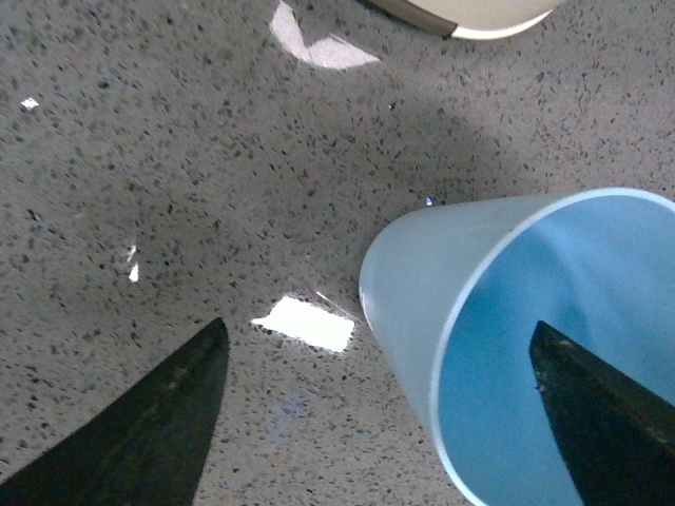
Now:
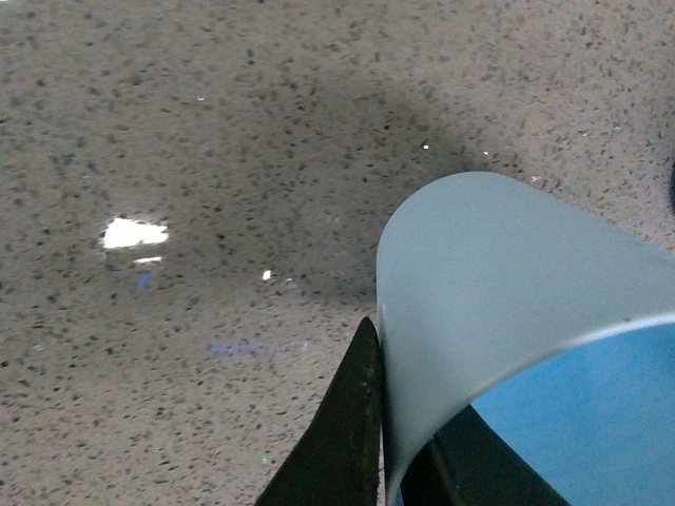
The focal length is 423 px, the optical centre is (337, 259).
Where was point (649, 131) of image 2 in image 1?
out of view
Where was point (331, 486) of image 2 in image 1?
on the gripper
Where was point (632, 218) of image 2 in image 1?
out of view
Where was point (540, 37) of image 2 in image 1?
out of view
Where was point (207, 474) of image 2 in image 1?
out of view
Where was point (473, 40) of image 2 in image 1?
out of view
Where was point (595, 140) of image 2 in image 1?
out of view
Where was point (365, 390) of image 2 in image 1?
on the gripper
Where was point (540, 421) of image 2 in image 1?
out of view
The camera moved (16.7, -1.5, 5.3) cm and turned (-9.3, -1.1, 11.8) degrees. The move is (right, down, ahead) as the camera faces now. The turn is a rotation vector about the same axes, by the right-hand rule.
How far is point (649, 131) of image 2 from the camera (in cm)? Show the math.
Same point in image 1: out of view, so can't triangulate
Depth ≈ 18.2 cm
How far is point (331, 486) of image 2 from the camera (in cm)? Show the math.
Same point in image 1: it moves with the camera, so can't triangulate
Depth ≈ 5.6 cm
